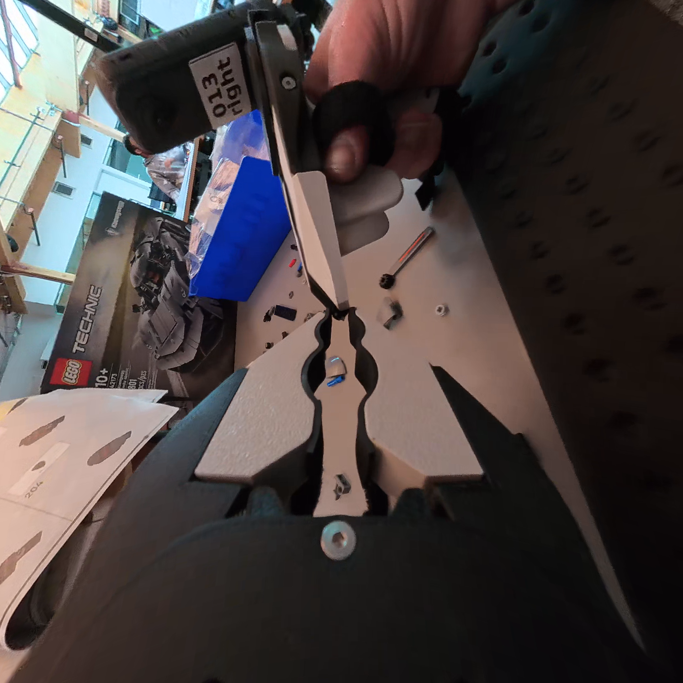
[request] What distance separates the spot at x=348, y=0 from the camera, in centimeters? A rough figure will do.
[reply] approx. 14 centimeters
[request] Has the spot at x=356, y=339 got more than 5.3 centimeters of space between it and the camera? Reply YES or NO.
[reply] YES
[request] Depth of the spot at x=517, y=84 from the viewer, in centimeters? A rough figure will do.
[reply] approx. 17 centimeters
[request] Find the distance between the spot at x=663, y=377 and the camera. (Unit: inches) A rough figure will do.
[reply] approx. 4 inches
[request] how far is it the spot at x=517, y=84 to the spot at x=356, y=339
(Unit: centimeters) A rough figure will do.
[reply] approx. 19 centimeters
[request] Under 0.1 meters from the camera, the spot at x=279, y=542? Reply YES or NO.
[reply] YES
